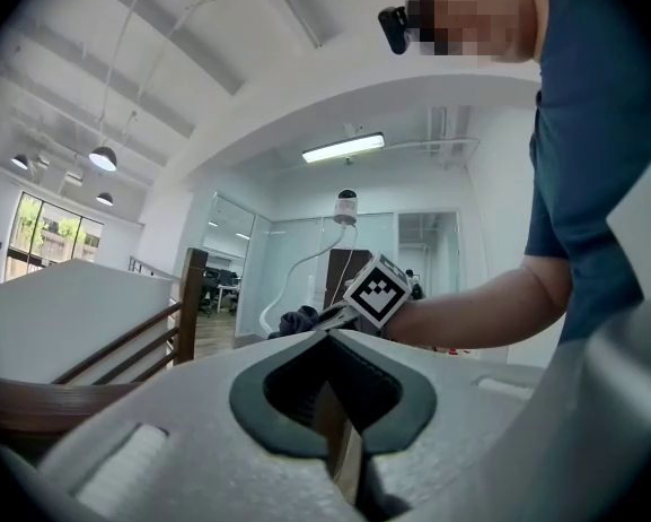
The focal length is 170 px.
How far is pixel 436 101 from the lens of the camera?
614mm

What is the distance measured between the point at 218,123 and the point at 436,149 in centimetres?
316.1

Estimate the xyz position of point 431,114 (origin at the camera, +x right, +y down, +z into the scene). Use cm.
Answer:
(137.6, -189.6, 153.8)

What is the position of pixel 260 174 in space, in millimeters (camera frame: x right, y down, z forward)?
(-1289, -1660, 2975)

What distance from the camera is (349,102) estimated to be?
2.468 feet

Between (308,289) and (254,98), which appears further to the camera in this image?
(308,289)

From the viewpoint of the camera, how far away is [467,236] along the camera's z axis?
188.1cm

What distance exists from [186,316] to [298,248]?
208.0cm

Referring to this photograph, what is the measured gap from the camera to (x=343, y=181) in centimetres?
286.6

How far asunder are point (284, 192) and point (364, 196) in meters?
1.747

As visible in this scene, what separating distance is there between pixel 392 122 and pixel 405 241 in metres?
1.975

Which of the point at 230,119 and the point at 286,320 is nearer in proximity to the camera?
the point at 286,320

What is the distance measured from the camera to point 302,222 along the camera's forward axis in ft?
10.092

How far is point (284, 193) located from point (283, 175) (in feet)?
1.723

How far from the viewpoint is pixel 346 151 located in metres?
2.023

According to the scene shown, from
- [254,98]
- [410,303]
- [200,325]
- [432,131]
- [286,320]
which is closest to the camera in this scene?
[410,303]

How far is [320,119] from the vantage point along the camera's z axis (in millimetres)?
898

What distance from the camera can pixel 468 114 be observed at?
138.1 cm

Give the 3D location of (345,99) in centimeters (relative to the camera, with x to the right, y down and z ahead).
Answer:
(10.8, -92.5, 74.1)

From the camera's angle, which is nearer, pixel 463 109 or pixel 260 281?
pixel 463 109

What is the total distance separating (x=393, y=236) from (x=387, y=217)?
32.4 centimetres

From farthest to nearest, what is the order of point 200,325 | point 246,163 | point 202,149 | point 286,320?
point 200,325
point 246,163
point 202,149
point 286,320

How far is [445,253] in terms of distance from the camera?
7.785ft
